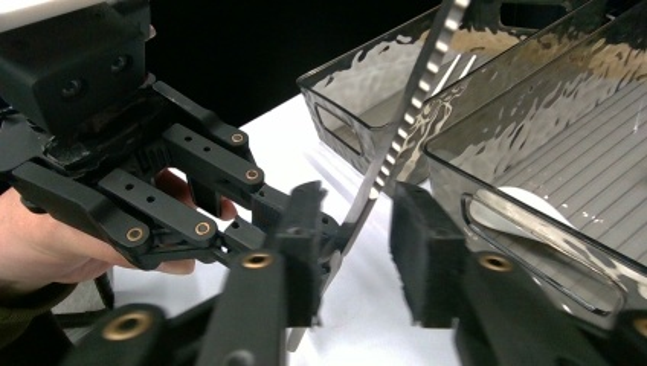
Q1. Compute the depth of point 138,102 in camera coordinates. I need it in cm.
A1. roughly 15.0 cm

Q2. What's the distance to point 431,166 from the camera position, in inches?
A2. roughly 8.2 in

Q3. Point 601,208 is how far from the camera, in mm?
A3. roughly 220 mm

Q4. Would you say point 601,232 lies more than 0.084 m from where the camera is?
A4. yes

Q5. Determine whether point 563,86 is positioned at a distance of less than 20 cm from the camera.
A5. no

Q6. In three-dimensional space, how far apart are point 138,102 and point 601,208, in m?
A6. roughly 0.284 m

